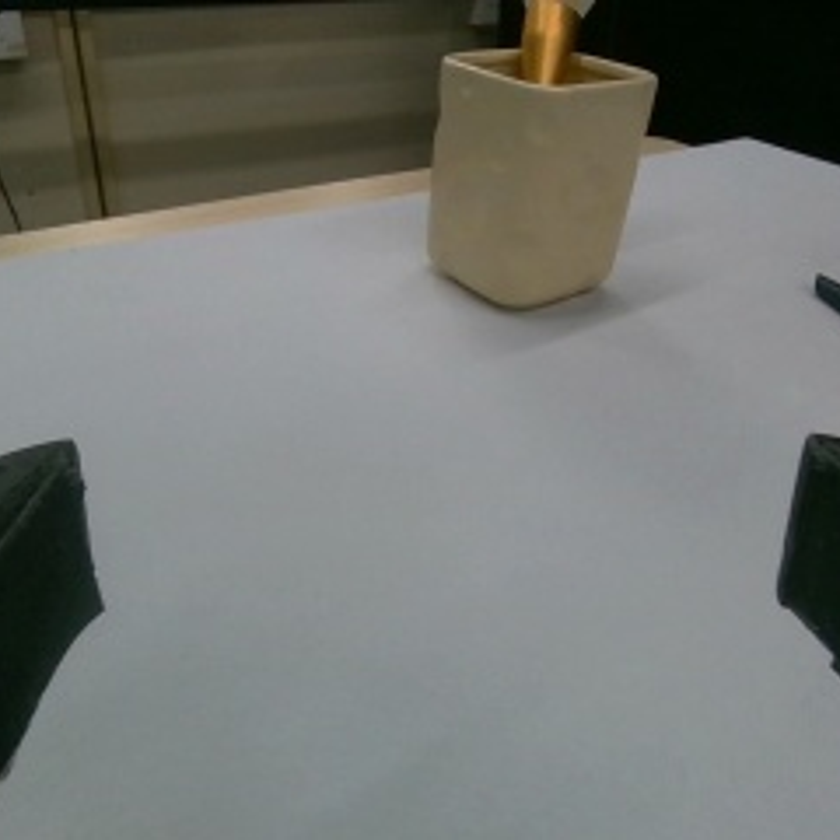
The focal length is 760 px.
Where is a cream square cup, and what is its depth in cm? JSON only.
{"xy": [537, 145], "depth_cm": 33.0}
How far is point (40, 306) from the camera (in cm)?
36.9
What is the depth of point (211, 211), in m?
0.54
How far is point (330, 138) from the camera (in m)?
1.69
